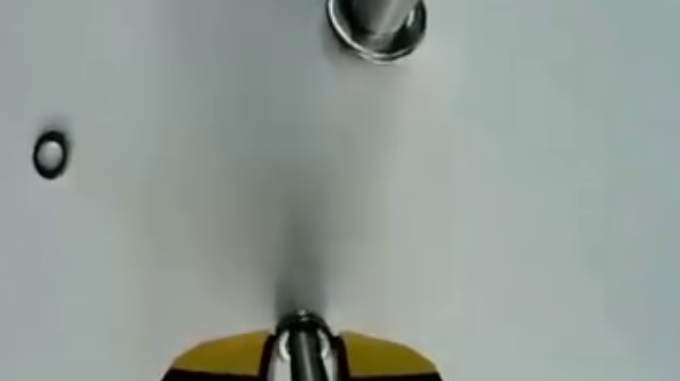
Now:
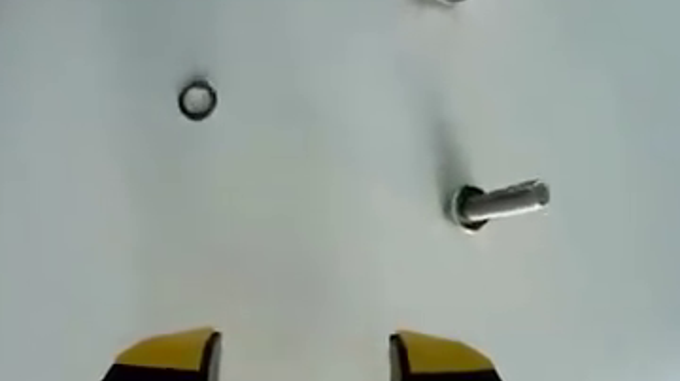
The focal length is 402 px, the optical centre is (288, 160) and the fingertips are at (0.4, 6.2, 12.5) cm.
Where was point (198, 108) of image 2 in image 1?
[50, 165]
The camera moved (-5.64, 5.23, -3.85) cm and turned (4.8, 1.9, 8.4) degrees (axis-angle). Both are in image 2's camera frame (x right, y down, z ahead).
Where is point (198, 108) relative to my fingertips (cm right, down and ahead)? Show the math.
In image 1: (50, 165)
Lens distortion: too large to triangulate
Estimated depth ≈ 17.5 cm
Right of the camera = (x − centre x) × depth / focal length = (198 − 288) × 17.5 / 402 = -3.9 cm
Down from the camera = (y − centre y) × depth / focal length = (108 − 160) × 17.5 / 402 = -2.3 cm
Offset = (right, down, depth) − fingertips = (-3.9, -2.3, 17.5) − (0.4, 6.2, 12.5) = (-4.3, -8.5, 5.0) cm
If I closed now, would that point be between the fingertips? no
